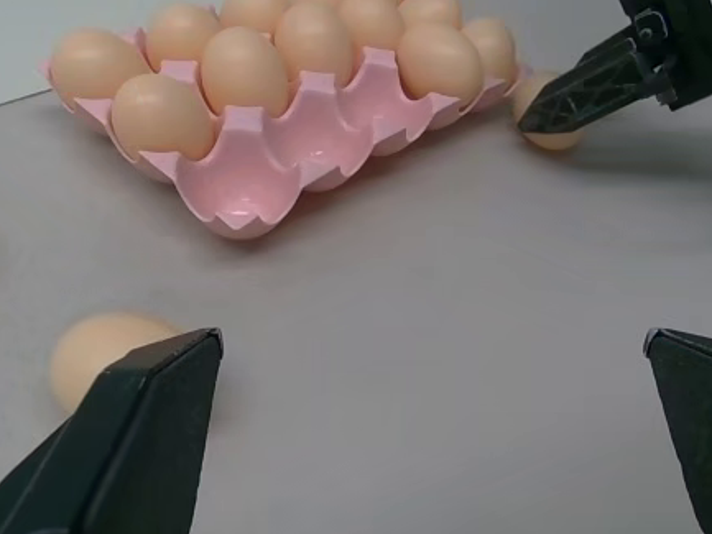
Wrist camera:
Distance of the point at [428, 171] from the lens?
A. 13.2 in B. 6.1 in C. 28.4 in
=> A
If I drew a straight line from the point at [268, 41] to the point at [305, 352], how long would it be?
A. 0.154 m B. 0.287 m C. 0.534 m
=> A
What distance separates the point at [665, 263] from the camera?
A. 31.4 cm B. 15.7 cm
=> A
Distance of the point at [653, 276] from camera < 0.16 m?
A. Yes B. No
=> B
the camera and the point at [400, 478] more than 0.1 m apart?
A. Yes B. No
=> A
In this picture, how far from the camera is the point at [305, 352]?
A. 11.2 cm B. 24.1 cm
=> B
